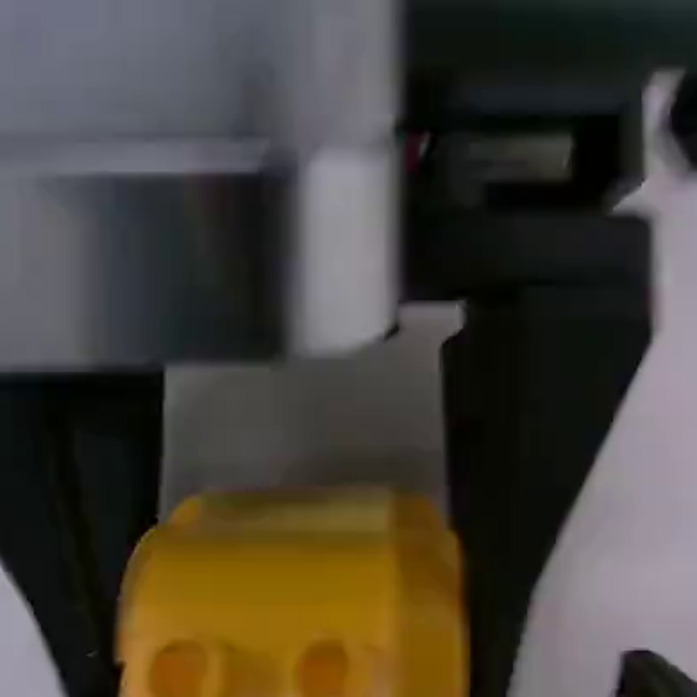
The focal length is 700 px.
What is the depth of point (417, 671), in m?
0.09
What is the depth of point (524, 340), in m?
0.09
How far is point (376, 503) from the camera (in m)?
0.11
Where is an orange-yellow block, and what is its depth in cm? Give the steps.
Pixel: (290, 626)
Edge pixels: (124, 673), (465, 673)
Apparent span = 465 - 124 = 341 px
Actual span ≈ 4.6 cm
Distance = focal length * actual span / apparent span = 700 * 4.6 / 341 = 9.4 cm
